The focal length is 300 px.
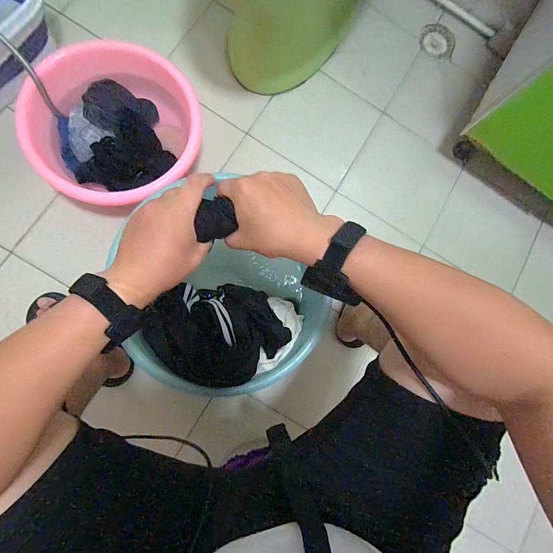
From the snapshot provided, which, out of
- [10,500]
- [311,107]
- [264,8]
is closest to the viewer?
[10,500]

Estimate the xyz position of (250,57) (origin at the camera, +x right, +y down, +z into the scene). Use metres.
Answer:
(-0.071, -0.588, 0.810)

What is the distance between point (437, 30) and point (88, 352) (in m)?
1.353

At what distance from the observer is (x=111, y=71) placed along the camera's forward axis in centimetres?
70.0

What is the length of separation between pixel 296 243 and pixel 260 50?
0.749 meters

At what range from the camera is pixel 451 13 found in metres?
1.012

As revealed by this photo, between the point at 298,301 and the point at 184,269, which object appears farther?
the point at 298,301

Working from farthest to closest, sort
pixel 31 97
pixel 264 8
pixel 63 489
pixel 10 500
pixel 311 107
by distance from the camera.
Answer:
1. pixel 311 107
2. pixel 264 8
3. pixel 31 97
4. pixel 63 489
5. pixel 10 500

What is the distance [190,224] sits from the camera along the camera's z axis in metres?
0.316

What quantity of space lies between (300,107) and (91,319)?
0.854 m

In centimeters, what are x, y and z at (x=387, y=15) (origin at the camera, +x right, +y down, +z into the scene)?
(36.0, -84.5, 97.3)

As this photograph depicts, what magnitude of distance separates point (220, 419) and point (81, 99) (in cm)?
83.1

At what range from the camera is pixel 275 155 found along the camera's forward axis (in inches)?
33.78

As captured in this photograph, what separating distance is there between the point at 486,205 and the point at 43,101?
119.7 cm

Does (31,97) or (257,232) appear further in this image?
(31,97)

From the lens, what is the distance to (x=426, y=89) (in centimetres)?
96.6

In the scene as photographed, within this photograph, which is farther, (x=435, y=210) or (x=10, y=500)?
(x=435, y=210)

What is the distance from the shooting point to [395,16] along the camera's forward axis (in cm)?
98.5

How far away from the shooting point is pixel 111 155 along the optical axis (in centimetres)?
72.4

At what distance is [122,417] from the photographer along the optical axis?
70.1 cm

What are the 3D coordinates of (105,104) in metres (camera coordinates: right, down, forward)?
(-0.405, -0.408, 0.714)

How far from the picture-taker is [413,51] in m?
0.985

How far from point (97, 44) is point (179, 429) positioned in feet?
2.967
